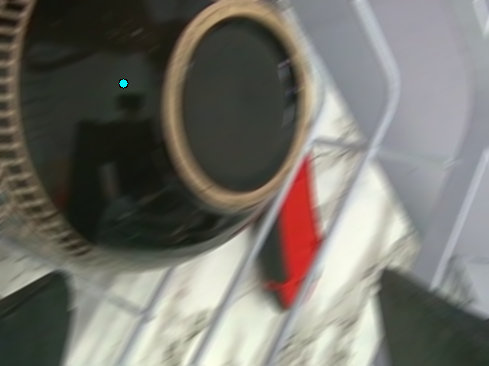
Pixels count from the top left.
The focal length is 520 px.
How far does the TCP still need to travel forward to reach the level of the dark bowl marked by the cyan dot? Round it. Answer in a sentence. Moving straight along its axis, the tool tip reaches the level of the dark bowl marked by the cyan dot after 1cm.
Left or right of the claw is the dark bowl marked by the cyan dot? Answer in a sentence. The lateral correction needed for the dark bowl marked by the cyan dot is to the left.
